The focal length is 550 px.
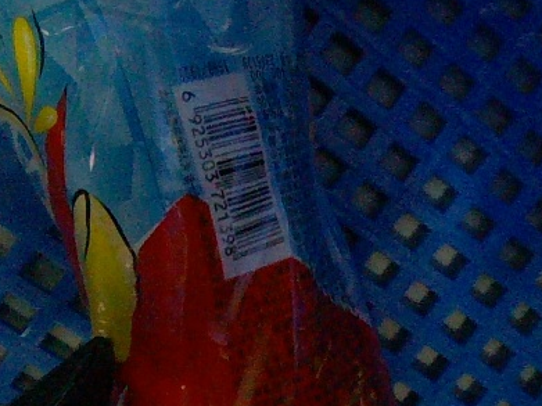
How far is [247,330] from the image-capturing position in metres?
0.09

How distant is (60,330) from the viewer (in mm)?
148

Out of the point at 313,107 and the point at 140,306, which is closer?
the point at 140,306

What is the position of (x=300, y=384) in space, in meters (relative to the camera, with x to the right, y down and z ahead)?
(0.005, 0.032, 0.095)

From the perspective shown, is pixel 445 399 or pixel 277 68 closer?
pixel 277 68

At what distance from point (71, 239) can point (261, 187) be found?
0.117 feet

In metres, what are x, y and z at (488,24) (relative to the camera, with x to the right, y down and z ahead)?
(0.062, -0.051, 0.157)

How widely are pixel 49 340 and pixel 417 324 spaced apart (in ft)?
0.35

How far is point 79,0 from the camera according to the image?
0.09 m

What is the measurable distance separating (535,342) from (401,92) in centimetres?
8.9

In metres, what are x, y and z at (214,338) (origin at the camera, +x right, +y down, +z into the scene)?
(-0.010, 0.023, 0.092)

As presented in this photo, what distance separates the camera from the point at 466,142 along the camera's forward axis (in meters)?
0.16

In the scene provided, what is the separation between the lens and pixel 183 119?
0.09 metres

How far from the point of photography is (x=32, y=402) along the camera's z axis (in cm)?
7.9

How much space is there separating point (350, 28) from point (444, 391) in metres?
0.11

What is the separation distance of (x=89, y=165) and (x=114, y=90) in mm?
13

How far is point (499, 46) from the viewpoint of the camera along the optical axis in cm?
15.8

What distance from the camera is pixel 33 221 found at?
0.15m

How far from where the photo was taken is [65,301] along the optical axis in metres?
0.15

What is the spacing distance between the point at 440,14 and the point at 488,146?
40 mm

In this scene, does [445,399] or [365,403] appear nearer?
[365,403]
